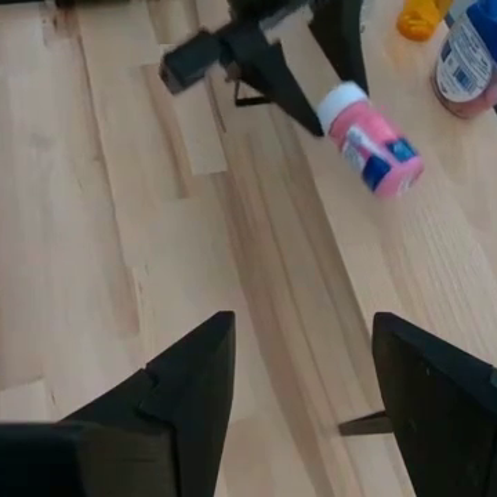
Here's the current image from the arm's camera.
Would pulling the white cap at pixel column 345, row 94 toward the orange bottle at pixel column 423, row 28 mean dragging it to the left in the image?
no
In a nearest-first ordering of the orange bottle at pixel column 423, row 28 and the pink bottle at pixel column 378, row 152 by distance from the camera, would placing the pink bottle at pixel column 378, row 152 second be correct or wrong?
wrong
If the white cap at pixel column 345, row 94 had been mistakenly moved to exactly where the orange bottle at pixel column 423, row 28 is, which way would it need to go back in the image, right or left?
left
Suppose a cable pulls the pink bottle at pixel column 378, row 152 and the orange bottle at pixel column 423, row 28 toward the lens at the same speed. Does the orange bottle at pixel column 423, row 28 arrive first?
no
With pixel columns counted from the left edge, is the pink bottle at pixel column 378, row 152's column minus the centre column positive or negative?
positive
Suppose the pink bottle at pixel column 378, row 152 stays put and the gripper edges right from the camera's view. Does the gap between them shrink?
yes
